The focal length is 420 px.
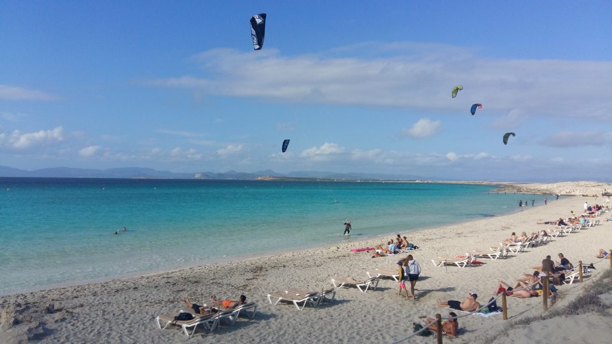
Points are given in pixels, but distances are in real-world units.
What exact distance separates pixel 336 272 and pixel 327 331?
5365 mm

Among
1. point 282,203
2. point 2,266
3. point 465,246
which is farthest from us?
point 282,203

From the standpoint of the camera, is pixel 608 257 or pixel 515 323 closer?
pixel 515 323

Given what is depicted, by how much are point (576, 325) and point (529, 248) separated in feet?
38.1

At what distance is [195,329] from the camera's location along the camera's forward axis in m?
7.98

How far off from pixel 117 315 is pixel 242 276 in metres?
4.34

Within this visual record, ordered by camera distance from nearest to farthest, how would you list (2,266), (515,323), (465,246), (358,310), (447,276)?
(515,323) < (358,310) < (447,276) < (2,266) < (465,246)

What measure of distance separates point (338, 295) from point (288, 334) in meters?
2.81

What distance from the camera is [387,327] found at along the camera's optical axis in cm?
809

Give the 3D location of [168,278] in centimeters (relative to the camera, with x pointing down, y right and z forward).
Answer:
(328, -425, 1288)

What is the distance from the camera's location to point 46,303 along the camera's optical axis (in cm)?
993

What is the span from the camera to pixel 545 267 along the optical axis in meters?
11.0

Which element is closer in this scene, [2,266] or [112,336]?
[112,336]

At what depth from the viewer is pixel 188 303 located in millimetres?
9148

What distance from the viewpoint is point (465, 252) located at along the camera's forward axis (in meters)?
16.2

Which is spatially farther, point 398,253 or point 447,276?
point 398,253

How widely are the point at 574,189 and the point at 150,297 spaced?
86.0m

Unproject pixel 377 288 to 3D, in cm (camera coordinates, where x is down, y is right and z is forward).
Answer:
(307, 188, 1095)

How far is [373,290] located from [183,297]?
4.88 metres

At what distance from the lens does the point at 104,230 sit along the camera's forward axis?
23984 millimetres

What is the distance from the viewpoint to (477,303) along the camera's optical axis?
870cm

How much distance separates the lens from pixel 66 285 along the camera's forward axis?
12227 millimetres

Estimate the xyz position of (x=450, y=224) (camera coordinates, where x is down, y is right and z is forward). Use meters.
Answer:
(3.66, 9.99, 28.81)
